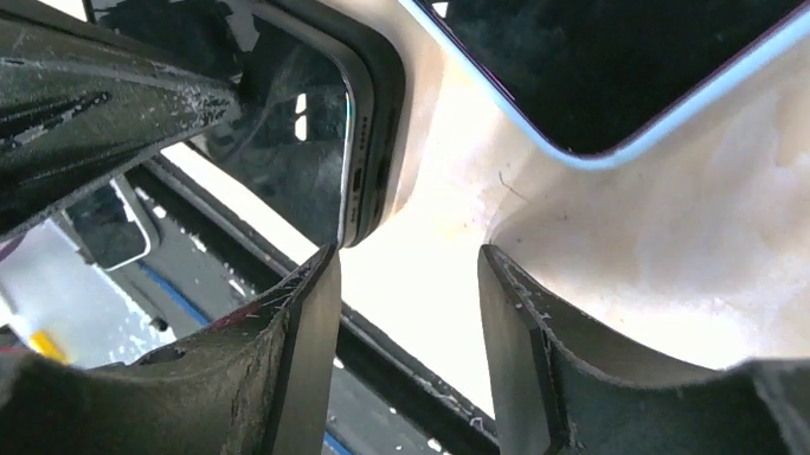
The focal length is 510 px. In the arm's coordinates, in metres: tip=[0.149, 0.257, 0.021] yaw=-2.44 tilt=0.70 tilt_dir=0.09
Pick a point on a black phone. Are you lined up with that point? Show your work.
Black phone: pixel (315, 66)
Going straight down, the gripper lands at: (437, 232)
Error right in the image ~ -0.027 m
Error up in the image ~ 0.052 m
Image right, in the arm's axes = (cos(yaw), sin(yaw)) = (cos(-2.44), sin(-2.44)) = (-0.764, -0.645)
Image up, in the arm's axes = (-sin(yaw), cos(yaw)) = (0.645, -0.764)
Move = error right * image right + error up * image up = -0.027 * (-0.764, -0.645) + 0.052 * (0.645, -0.764) = (0.054, -0.022) m
Target = tip + move = (0.149, 0.257) + (0.054, -0.022) = (0.203, 0.235) m
Length of the move = sqrt(0.054**2 + (-0.022)**2) = 0.058 m
Lined up (within 0.02 m)? 0.058 >= 0.02, so no
